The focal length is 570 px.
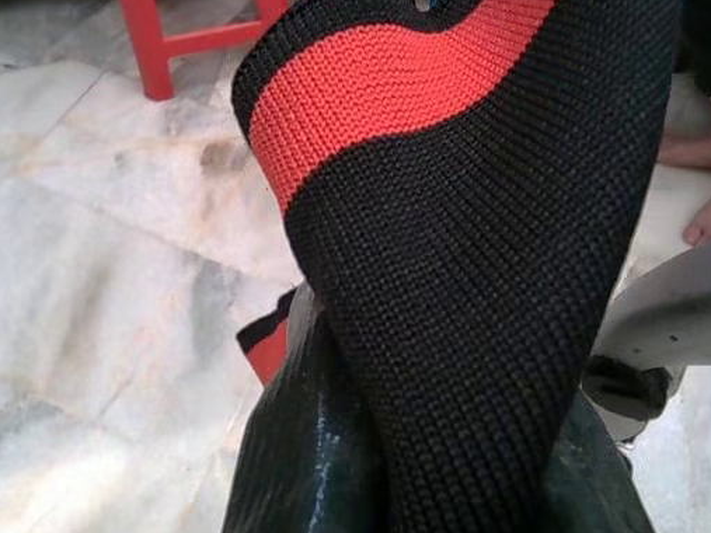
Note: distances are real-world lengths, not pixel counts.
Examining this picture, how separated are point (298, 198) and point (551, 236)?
0.03 m

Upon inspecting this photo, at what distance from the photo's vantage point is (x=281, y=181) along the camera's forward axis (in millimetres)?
68

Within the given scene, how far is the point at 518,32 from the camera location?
67 mm

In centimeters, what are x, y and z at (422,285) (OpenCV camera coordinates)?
(0.7, 0.2, 5.7)

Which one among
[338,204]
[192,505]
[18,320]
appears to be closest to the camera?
[338,204]

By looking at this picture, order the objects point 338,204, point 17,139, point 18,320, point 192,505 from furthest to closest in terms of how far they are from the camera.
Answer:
point 17,139, point 18,320, point 192,505, point 338,204

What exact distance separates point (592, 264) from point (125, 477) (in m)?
0.91

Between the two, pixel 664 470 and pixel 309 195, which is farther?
pixel 664 470

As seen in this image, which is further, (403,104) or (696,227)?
(696,227)

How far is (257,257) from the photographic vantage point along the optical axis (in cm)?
100.9

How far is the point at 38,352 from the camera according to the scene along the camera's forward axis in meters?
0.93

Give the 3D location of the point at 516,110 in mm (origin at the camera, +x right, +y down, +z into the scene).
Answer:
(18, -18, 63)

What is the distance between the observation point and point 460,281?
57mm

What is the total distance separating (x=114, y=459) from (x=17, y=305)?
334 mm

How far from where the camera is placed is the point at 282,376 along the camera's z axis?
0.07 m

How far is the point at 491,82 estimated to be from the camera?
0.07 metres

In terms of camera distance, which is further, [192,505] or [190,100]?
[190,100]

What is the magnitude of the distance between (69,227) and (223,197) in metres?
0.28

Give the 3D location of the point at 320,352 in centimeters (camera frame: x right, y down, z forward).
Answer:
(-0.4, 1.0, 6.6)

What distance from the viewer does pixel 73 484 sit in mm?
832

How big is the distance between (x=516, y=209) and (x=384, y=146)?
0.02 metres

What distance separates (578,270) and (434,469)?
0.078 ft

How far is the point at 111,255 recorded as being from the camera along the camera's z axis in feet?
3.33
